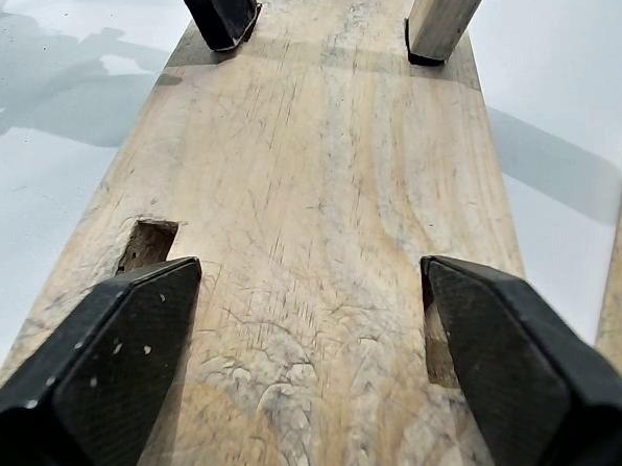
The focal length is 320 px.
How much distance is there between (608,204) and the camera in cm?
13.3

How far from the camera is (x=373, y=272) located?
0.10 meters

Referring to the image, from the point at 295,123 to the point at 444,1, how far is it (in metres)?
0.08

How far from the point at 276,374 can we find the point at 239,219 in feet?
0.17

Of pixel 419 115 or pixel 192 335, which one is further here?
pixel 419 115

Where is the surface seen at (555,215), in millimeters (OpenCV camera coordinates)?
(101, -7, 130)

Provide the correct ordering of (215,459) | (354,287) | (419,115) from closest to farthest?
(215,459), (354,287), (419,115)

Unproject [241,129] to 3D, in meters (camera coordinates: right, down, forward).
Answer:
(-0.027, -0.040, 0.127)

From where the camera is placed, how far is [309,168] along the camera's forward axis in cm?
11.8

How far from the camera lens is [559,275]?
117 mm

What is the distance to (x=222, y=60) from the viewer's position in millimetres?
148

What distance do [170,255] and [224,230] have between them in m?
0.02

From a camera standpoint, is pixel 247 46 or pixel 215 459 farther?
pixel 247 46

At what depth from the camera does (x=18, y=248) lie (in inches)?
4.87

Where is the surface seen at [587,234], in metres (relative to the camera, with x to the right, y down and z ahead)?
(0.110, 0.000, 0.125)

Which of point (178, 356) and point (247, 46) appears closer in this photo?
point (178, 356)

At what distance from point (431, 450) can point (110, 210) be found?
0.385 feet

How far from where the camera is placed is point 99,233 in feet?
0.34

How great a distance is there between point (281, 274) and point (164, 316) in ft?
0.11

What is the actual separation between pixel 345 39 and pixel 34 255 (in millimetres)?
162

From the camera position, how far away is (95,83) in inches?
6.95

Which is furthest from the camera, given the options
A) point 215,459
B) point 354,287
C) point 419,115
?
point 419,115

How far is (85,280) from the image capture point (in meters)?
0.09
